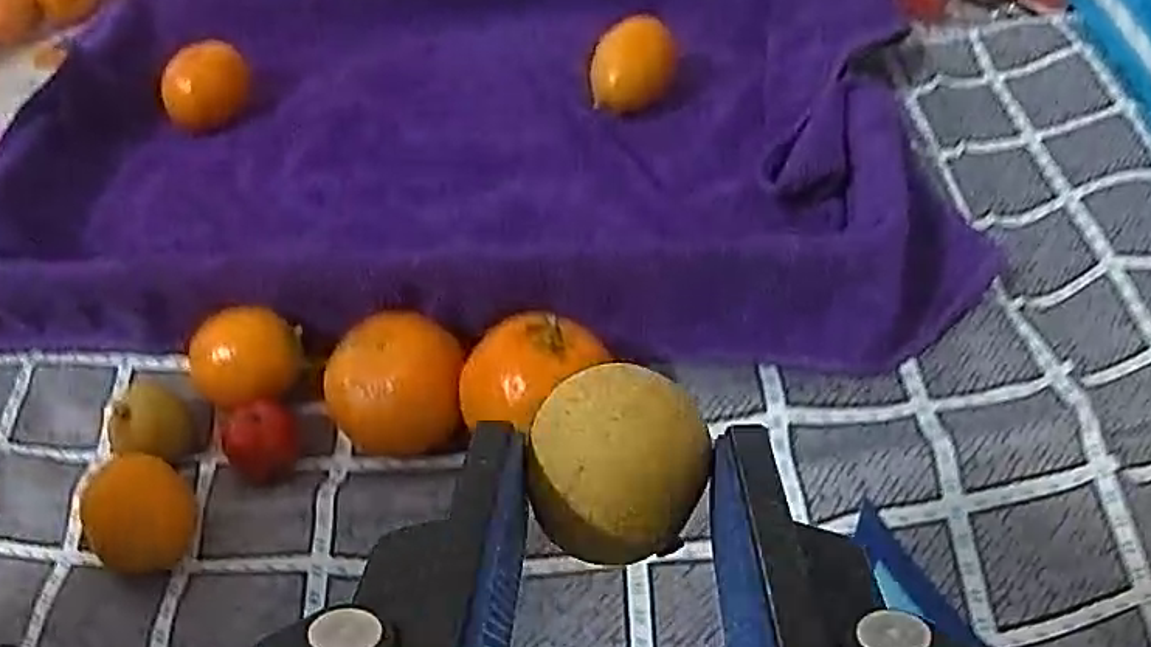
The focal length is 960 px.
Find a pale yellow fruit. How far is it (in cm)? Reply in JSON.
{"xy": [621, 446], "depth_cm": 11.2}
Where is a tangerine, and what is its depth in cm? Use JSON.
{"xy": [397, 362], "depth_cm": 25.5}
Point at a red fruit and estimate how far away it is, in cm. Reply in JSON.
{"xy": [259, 432], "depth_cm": 25.6}
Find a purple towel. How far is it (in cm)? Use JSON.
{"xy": [424, 152], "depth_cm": 36.6}
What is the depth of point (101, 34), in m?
0.401
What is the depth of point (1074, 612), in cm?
20.5
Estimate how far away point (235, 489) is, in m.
0.256
